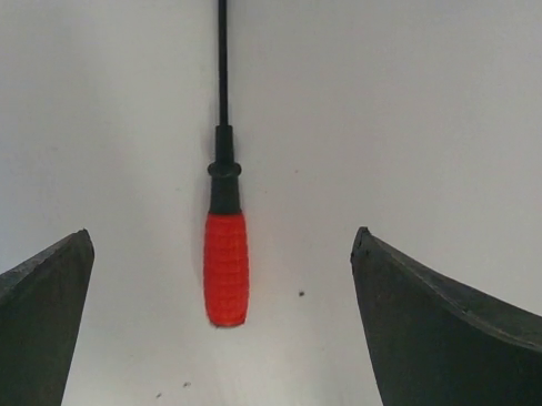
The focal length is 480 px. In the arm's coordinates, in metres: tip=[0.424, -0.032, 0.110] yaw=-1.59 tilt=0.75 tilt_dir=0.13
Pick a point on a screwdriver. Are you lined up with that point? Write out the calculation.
Screwdriver: at (226, 253)
Spot straight below the gripper: (248, 191)
Gap right in the picture ≈ -0.009 m
Gap up in the picture ≈ -0.028 m
Picture right, in the arm's axes = (cos(yaw), sin(yaw)) = (cos(-1.59), sin(-1.59)) = (-0.019, -1.000)
Picture up, in the arm's axes = (-sin(yaw), cos(yaw)) = (1.000, -0.019)
Move = gap right × picture right + gap up × picture up = -0.009 × (-0.019, -1.000) + (-0.028) × (1.000, -0.019) = (-0.028, 0.010) m
New position = tip + move = (0.424, -0.032) + (-0.028, 0.010) = (0.396, -0.022) m
Distance to move = √((-0.028)² + 0.010²) = 0.030 m
Lined up (within 0.02 m)? 0.030 ≥ 0.02, so no
